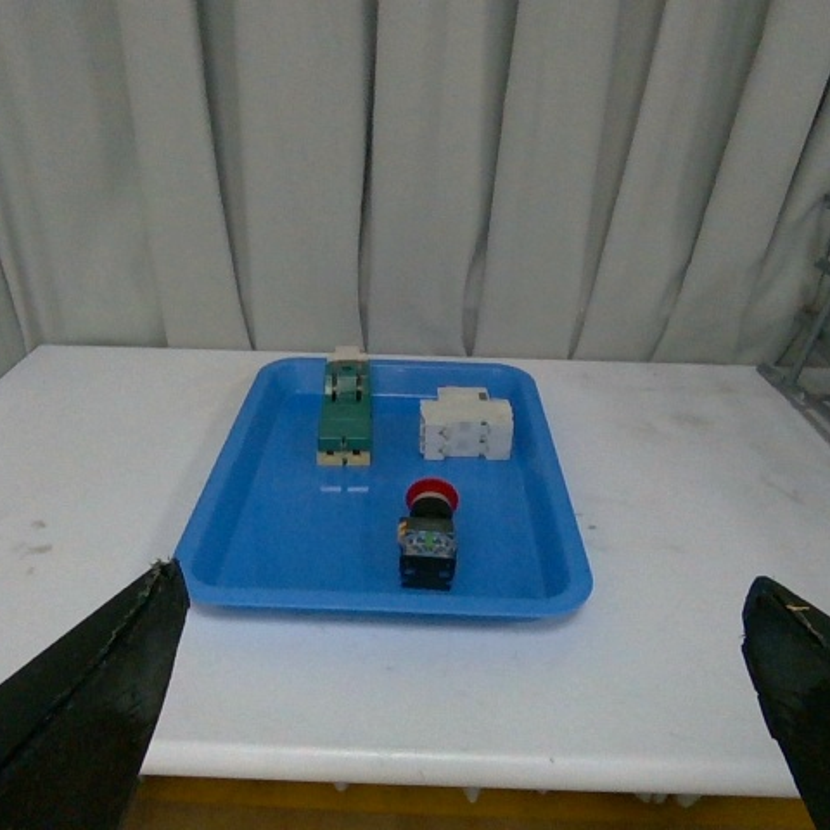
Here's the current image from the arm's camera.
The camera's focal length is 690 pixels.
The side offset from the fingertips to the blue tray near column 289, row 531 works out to 8.2 centimeters to the left.
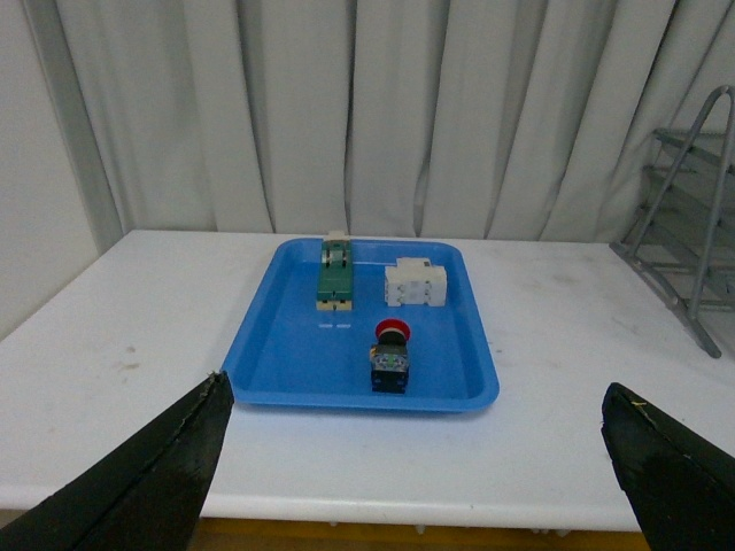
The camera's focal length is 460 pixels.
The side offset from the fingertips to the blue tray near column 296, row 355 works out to 8.5 centimeters to the left.
